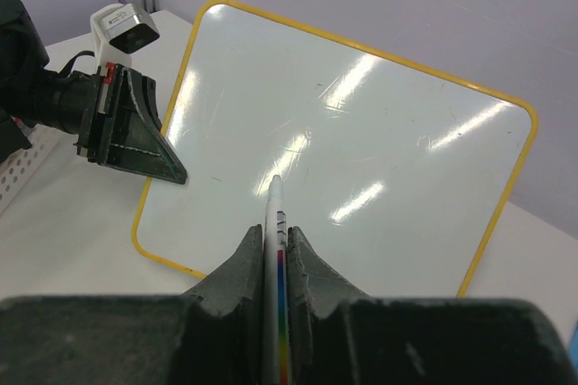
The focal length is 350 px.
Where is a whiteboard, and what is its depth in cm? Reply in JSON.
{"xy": [393, 144], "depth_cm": 32.4}
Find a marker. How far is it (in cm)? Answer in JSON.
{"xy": [275, 293], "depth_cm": 10.9}
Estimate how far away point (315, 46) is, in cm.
32.5
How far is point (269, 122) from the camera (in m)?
0.341
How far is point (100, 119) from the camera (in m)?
0.326
